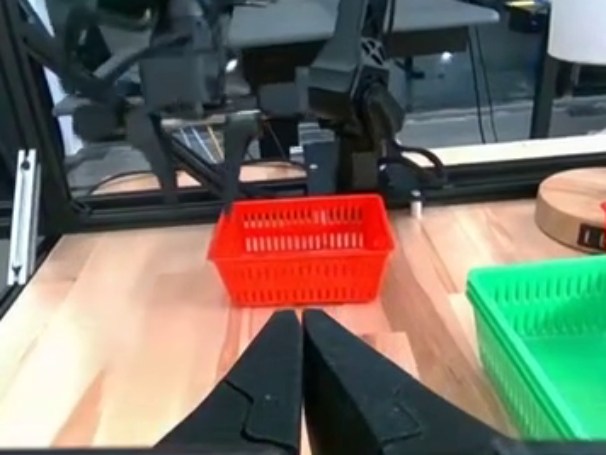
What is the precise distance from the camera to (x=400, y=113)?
1.995 feet

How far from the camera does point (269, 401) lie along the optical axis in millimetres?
67

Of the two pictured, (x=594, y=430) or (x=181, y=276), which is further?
(x=181, y=276)

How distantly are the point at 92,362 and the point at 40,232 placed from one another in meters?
0.265

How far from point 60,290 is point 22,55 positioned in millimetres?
248

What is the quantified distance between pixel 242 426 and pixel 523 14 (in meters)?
3.792

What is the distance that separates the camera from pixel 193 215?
642mm

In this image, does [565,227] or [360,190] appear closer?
[565,227]

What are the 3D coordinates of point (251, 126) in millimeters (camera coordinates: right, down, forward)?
(-43, -81, 441)

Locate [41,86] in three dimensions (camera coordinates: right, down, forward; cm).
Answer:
(-28.4, -15.4, 57.1)

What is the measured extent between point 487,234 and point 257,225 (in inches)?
9.22

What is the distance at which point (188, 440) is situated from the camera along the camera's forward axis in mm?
57

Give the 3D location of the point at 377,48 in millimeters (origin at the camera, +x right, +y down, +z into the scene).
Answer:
(74, -182, 574)

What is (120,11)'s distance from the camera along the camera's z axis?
36.8cm

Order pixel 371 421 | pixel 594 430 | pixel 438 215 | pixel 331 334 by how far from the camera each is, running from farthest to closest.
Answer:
pixel 438 215 → pixel 594 430 → pixel 331 334 → pixel 371 421

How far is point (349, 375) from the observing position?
7.6 cm

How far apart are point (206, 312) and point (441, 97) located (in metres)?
3.307

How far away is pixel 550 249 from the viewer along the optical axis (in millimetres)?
545

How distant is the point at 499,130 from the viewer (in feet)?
10.678

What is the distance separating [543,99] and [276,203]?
2.748 metres

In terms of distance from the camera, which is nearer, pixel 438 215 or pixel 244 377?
pixel 244 377

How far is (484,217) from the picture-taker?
613mm

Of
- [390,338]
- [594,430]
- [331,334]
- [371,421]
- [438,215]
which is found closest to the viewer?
[371,421]
